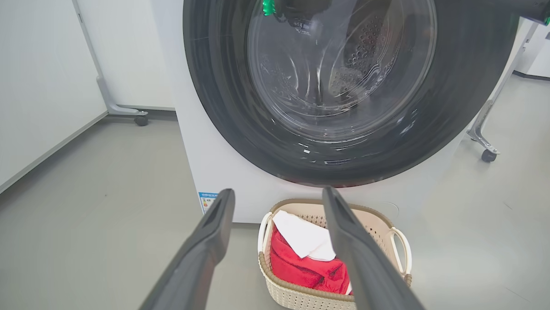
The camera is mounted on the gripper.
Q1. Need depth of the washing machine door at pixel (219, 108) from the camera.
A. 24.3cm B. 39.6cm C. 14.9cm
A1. B

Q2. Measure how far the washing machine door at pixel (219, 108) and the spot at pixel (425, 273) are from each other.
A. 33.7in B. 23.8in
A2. B

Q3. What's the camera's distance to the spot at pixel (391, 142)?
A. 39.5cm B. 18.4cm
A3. A

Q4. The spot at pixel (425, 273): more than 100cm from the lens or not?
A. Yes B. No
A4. B

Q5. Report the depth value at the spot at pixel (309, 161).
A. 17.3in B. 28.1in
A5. A

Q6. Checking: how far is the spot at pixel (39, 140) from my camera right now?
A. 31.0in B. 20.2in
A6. A

